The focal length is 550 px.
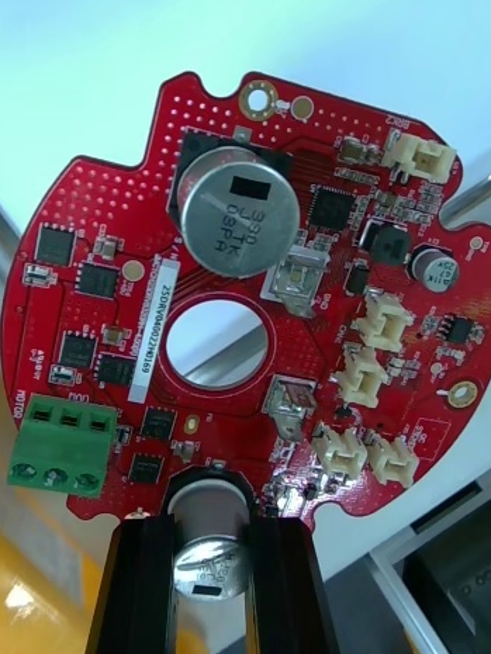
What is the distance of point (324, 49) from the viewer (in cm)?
19.2

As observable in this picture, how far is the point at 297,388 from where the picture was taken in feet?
0.394

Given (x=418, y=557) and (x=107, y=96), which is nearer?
(x=107, y=96)

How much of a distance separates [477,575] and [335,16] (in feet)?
1.669

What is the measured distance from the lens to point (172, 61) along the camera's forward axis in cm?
17.8

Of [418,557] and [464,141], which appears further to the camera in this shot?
[418,557]

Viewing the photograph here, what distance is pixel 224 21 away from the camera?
0.582ft

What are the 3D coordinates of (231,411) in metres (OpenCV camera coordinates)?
(-0.003, 0.018, 0.119)

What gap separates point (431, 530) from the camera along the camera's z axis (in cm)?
59.4

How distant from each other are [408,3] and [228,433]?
17.1 centimetres

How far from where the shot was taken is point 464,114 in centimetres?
22.1

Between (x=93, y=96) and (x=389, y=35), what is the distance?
111mm

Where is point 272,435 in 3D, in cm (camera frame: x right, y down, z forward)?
(0.6, 2.3, 12.3)

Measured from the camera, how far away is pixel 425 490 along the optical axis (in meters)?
0.313

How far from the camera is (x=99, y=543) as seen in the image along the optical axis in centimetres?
25.6

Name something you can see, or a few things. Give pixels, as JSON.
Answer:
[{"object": "circuit board", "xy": [327, 332]}]

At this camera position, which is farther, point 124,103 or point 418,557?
point 418,557

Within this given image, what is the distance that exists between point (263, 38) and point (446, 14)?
2.90 inches
